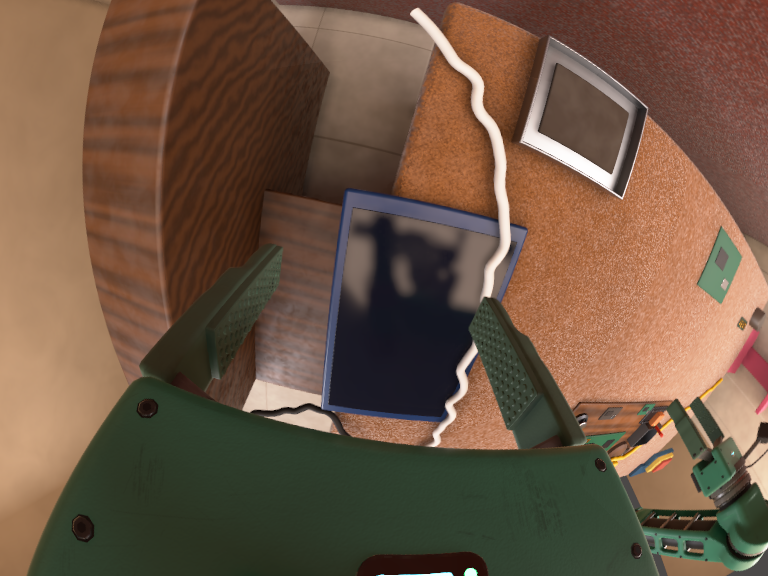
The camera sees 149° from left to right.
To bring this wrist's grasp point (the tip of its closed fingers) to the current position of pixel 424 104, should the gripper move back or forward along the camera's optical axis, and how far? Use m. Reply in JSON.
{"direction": "forward", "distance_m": 0.186}

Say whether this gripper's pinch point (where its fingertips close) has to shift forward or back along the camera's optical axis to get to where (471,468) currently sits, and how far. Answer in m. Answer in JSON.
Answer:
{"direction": "back", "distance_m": 0.103}

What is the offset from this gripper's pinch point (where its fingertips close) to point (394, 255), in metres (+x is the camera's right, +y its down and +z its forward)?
(0.016, -0.048, 0.272)

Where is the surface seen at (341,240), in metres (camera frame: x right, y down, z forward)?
(-0.061, -0.068, 0.410)

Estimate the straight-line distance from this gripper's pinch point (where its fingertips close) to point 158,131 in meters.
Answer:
0.350

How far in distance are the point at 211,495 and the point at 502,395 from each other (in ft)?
0.353

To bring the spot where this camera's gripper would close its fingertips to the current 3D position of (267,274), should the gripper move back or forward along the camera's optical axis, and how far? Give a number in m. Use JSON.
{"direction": "back", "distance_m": 0.028}

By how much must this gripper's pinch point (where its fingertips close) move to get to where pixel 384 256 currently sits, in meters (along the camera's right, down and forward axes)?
(0.001, -0.047, 0.273)

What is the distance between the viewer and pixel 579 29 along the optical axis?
1.412 ft

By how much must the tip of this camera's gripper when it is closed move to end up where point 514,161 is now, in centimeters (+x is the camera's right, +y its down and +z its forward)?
(18.9, -18.3, 21.7)

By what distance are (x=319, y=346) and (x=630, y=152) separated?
0.944 m

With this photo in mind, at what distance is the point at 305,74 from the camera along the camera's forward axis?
648 millimetres

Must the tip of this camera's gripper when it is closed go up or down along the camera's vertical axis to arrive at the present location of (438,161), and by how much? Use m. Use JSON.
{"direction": "up", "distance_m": 0.174}

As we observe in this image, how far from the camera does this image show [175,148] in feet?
0.926

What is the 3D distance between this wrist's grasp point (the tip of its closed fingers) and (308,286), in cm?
69.4

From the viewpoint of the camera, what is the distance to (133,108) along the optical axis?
22.4 cm

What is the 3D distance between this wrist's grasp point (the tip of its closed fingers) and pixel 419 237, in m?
0.274

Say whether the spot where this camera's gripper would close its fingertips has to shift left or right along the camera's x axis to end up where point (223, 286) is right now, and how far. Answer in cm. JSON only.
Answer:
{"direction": "left", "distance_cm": 5.6}

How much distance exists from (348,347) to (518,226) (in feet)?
1.125

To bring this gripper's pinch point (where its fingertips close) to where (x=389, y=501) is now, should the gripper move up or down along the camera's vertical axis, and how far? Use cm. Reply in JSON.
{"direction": "down", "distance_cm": 3.1}
